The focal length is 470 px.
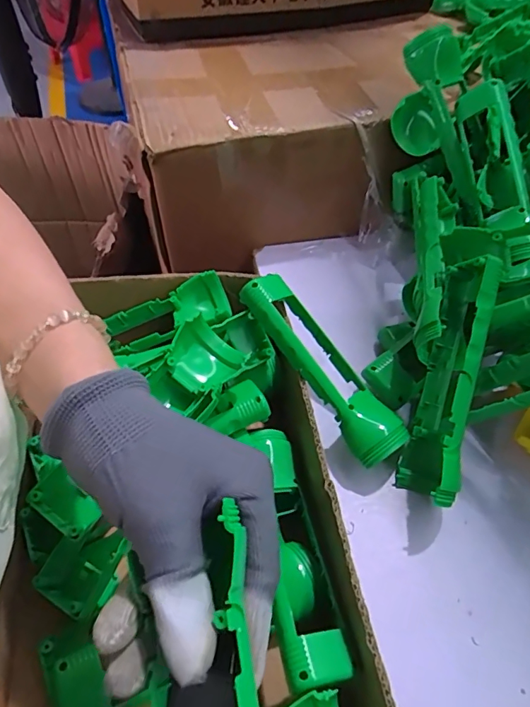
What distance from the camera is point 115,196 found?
0.953 metres

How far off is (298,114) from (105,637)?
17.62 inches

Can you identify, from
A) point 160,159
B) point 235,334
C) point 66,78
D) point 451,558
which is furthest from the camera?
point 66,78

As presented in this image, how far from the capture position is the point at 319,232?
51.7cm

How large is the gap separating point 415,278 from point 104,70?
2291 millimetres

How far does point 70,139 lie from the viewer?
90.3 cm

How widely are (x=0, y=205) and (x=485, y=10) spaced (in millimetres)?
609

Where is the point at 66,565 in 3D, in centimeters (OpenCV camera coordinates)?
(-12.5, 13.4, 29.3)

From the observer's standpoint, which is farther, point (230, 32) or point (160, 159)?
point (230, 32)

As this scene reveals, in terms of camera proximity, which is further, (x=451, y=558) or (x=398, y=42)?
(x=398, y=42)

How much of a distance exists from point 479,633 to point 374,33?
0.683m

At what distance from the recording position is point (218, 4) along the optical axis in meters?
0.552

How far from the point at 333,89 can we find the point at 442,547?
0.472 metres

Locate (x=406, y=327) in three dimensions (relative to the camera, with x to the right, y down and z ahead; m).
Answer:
(0.121, -0.021, 0.399)

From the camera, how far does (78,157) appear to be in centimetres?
91.7

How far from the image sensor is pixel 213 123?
43.5cm

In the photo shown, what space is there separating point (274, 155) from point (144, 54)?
0.220 meters

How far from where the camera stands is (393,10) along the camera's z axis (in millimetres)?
632

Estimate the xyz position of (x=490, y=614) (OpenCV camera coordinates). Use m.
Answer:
(0.137, 0.158, 0.279)

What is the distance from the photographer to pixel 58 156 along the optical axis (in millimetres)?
929

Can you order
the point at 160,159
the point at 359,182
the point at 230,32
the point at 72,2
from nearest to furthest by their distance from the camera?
the point at 160,159 < the point at 359,182 < the point at 230,32 < the point at 72,2

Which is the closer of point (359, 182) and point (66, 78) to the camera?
point (359, 182)

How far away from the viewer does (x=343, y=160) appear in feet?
1.495
